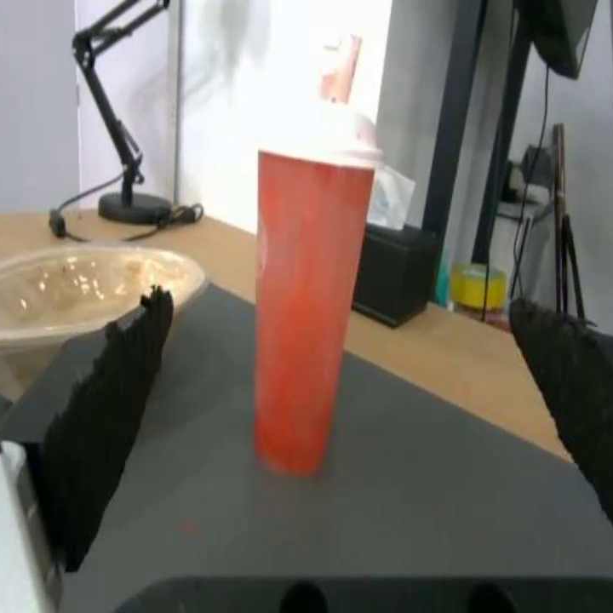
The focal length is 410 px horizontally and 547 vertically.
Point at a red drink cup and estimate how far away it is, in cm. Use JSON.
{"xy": [313, 186], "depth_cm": 23.8}
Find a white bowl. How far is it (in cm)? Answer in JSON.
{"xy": [9, 313], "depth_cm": 34.1}
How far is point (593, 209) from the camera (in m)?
2.305
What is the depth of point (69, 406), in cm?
7.8
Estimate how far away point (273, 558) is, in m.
0.258
